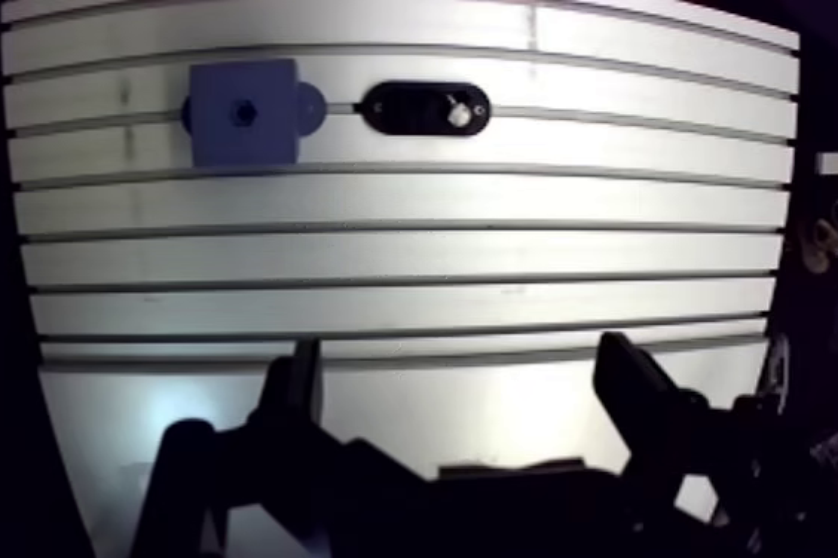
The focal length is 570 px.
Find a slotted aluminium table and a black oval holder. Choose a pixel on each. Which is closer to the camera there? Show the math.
Slotted aluminium table: pixel (404, 253), depth ≈ 49.4 cm
Black oval holder: pixel (427, 109), depth ≈ 44.3 cm
Depths: 44.3 < 49.4
Answer: black oval holder
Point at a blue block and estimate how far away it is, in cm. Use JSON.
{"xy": [242, 113], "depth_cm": 38.9}
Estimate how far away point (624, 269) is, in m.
0.51
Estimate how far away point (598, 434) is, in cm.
56.1
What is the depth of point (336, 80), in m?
0.44
